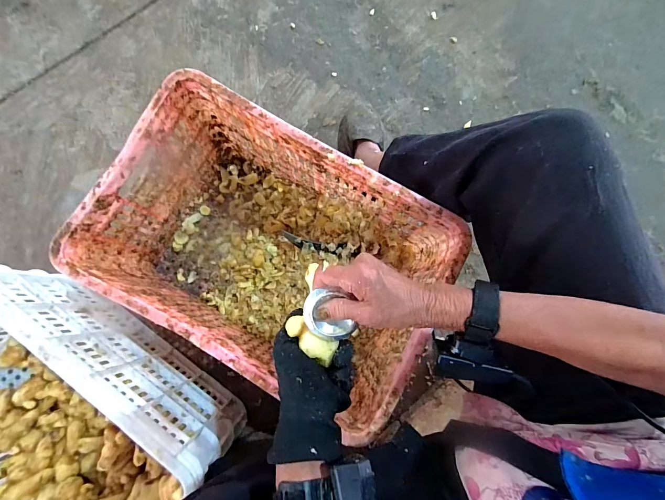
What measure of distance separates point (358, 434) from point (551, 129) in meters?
0.423

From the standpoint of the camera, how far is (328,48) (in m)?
0.811

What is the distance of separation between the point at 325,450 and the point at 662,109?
1.101 metres

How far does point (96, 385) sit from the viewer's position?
17.53 inches

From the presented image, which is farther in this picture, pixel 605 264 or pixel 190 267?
pixel 190 267

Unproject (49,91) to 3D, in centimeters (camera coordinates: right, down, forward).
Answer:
(-66.9, -37.5, 77.2)

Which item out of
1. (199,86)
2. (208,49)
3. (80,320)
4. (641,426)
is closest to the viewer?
(641,426)

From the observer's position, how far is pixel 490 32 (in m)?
0.835

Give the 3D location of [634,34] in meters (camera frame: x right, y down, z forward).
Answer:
(0.773, -0.551, 0.836)

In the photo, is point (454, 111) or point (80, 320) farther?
point (454, 111)

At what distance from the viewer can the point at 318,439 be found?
12.28 inches

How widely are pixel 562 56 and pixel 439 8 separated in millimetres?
333

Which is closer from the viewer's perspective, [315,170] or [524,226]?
[524,226]

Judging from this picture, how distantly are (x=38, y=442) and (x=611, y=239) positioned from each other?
3.149 ft

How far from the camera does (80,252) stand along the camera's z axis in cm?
48.9

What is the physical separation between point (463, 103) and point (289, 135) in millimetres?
536

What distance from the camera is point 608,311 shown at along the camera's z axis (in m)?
0.272

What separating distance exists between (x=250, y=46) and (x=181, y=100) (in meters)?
0.380

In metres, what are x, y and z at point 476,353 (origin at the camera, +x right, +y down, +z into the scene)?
(0.135, 0.097, 0.306)

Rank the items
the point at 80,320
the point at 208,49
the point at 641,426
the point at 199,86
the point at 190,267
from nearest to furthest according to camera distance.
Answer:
the point at 641,426, the point at 199,86, the point at 80,320, the point at 190,267, the point at 208,49

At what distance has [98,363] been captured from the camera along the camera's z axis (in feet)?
1.659

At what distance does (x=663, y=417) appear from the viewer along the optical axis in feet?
1.003

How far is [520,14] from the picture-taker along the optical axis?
2.751ft
